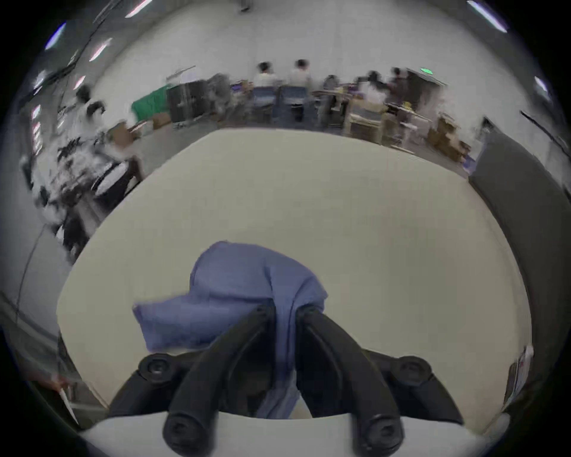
[INFO] the surface at (293,222) vs the surface at (379,148) closest: The surface at (293,222)
[INFO] estimated depth of the surface at (293,196): 0.493 m
[INFO] depth at the surface at (230,107): 2.660 m
[INFO] depth to the surface at (204,178): 0.589 m
[INFO] depth at the surface at (290,171): 0.598 m
[INFO] the surface at (395,293) observed depth: 0.289 m
[INFO] the surface at (290,171) / the surface at (293,222) distance: 0.266 m
